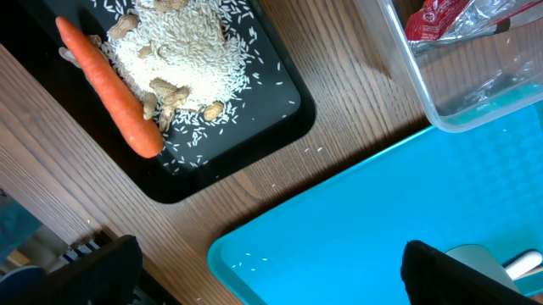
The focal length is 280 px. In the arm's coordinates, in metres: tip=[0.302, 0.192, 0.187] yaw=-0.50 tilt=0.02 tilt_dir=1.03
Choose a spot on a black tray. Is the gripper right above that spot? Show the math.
Black tray: pixel (280, 101)
Spot straight below the gripper: (271, 103)
Gap right in the picture: about 0.008 m
Gap up in the picture: about 0.002 m
Picture right, in the arm's axes = (cos(yaw), sin(yaw)) = (cos(-0.50), sin(-0.50)) = (0.878, -0.479)
Picture up, in the arm's axes = (-sin(yaw), cos(yaw)) = (0.479, 0.878)
Move = gap right * picture right + gap up * picture up = 0.008 * (0.878, -0.479) + 0.002 * (0.479, 0.878) = (0.008, -0.002) m
New position = tip + move = (0.302, 0.192) + (0.008, -0.002) = (0.310, 0.190) m
Distance to move = sqrt(0.008^2 + (-0.002)^2) = 0.008 m
Lined up (within 0.02 m)? 0.008 < 0.02, so yes
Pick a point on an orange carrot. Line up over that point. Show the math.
Orange carrot: pixel (111, 89)
Spot straight below the gripper: (271, 103)
Gap right in the picture: about -0.142 m
Gap up in the picture: about 0.017 m
Picture right, in the arm's axes = (cos(yaw), sin(yaw)) = (cos(-0.50), sin(-0.50)) = (0.878, -0.479)
Picture up, in the arm's axes = (-sin(yaw), cos(yaw)) = (0.479, 0.878)
Move = gap right * picture right + gap up * picture up = -0.142 * (0.878, -0.479) + 0.017 * (0.479, 0.878) = (-0.117, 0.083) m
New position = tip + move = (0.302, 0.192) + (-0.117, 0.083) = (0.185, 0.275) m
Distance to move = sqrt((-0.117)^2 + 0.083^2) = 0.143 m
Lined up already (within 0.02 m)? 0.143 >= 0.02, so no
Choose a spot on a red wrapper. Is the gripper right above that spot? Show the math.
Red wrapper: pixel (437, 17)
Spot straight below the gripper: (271, 103)
Gap right in the picture: about 0.118 m
Gap up in the picture: about 0.077 m
Picture right, in the arm's axes = (cos(yaw), sin(yaw)) = (cos(-0.50), sin(-0.50)) = (0.878, -0.479)
Picture up, in the arm's axes = (-sin(yaw), cos(yaw)) = (0.479, 0.878)
Move = gap right * picture right + gap up * picture up = 0.118 * (0.878, -0.479) + 0.077 * (0.479, 0.878) = (0.140, 0.011) m
New position = tip + move = (0.302, 0.192) + (0.140, 0.011) = (0.442, 0.203) m
Distance to move = sqrt(0.140^2 + 0.011^2) = 0.140 m
Lined up (within 0.02 m)? 0.140 >= 0.02, so no
